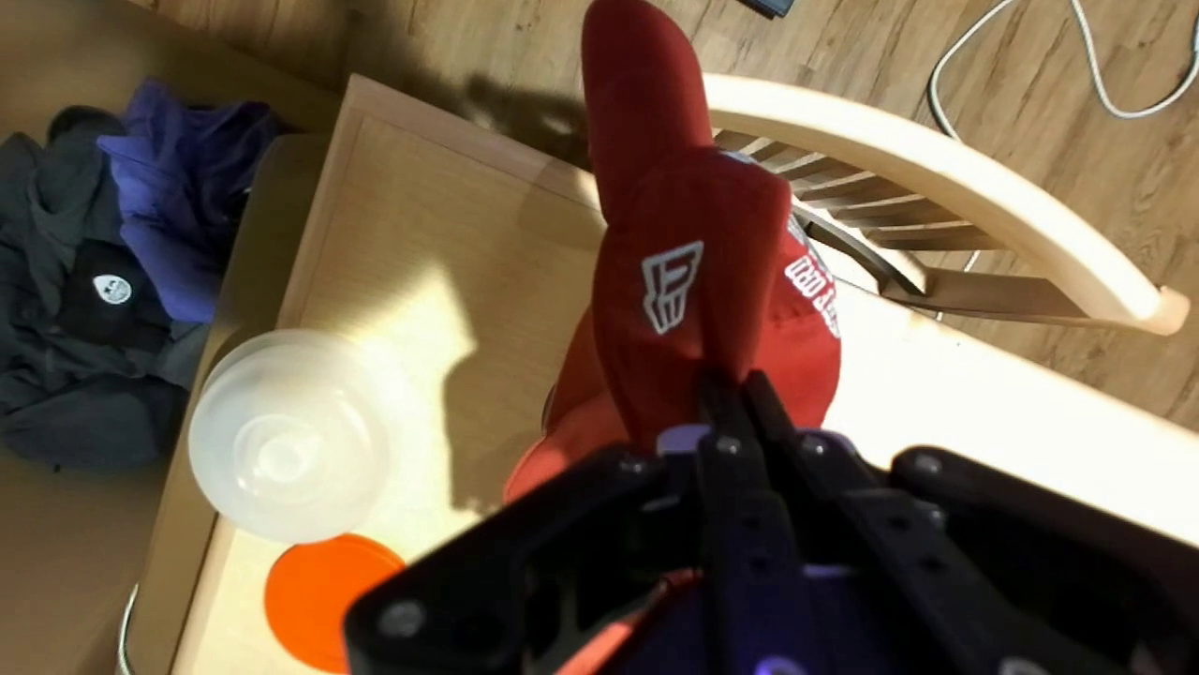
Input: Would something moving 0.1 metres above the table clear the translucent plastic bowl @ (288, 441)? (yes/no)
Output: yes
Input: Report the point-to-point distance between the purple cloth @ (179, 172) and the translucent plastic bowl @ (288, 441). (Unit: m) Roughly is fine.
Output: 0.39 metres
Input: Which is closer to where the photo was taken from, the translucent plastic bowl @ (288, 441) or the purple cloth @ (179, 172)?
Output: the translucent plastic bowl
